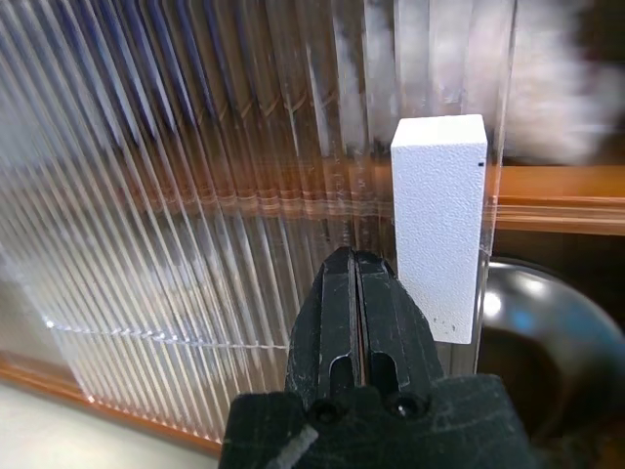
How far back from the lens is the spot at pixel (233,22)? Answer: Around 10.6 centimeters.
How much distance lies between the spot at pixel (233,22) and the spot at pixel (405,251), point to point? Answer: Around 7.9 centimeters.
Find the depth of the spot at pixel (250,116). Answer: Around 11.9 centimeters.
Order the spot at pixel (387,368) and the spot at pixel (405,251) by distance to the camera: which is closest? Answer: The spot at pixel (387,368).
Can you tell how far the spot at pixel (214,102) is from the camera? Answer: Around 12.1 centimeters.
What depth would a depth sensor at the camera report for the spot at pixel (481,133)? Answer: Around 8.4 centimeters.
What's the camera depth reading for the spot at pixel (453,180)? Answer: Around 8.6 centimeters.
